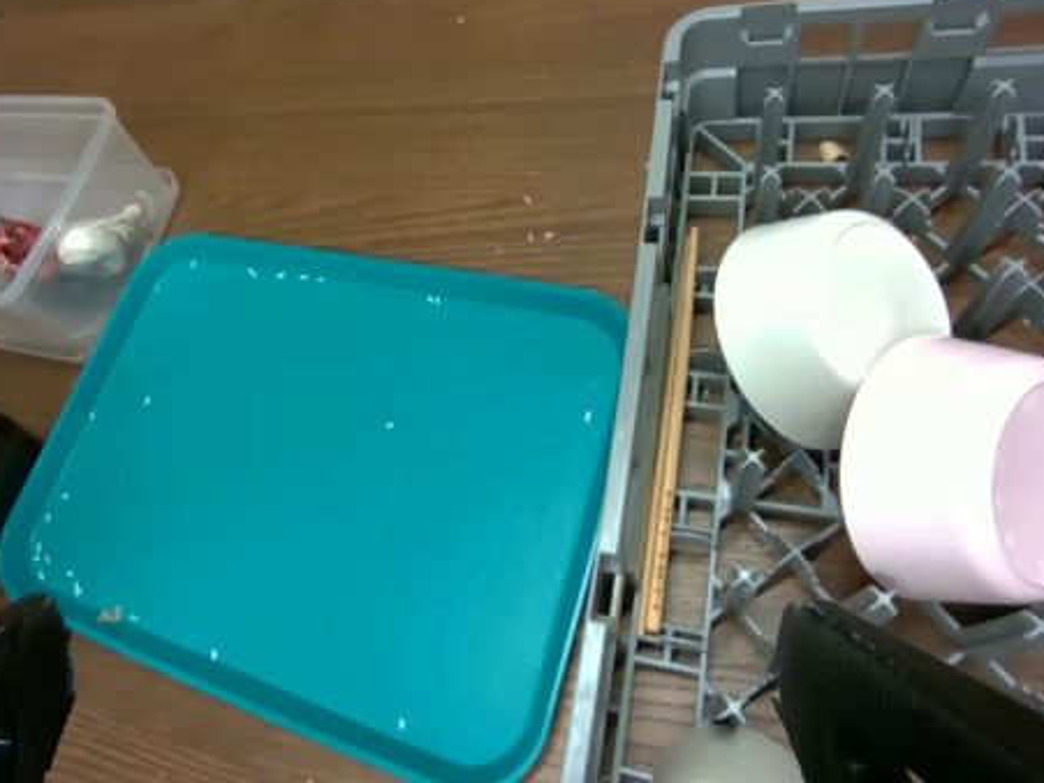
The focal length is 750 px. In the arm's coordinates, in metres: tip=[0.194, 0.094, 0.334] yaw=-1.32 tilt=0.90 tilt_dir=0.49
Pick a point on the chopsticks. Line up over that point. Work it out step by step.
Chopsticks: pixel (667, 450)
Where the gripper would land: (597, 689)
Error right in the image: about 0.043 m
Error up in the image: about 0.124 m
Image right, in the arm's axes = (cos(yaw), sin(yaw)) = (cos(-1.32), sin(-1.32)) = (0.248, -0.969)
Image up, in the arm's axes = (-sin(yaw), cos(yaw)) = (0.969, 0.248)
Move = error right * image right + error up * image up = 0.043 * (0.248, -0.969) + 0.124 * (0.969, 0.248) = (0.131, -0.011) m
Goal = tip + move = (0.194, 0.094) + (0.131, -0.011) = (0.325, 0.083) m
Distance to move = sqrt(0.131^2 + (-0.011)^2) = 0.131 m
Already lined up (within 0.02 m)? 0.131 >= 0.02, so no
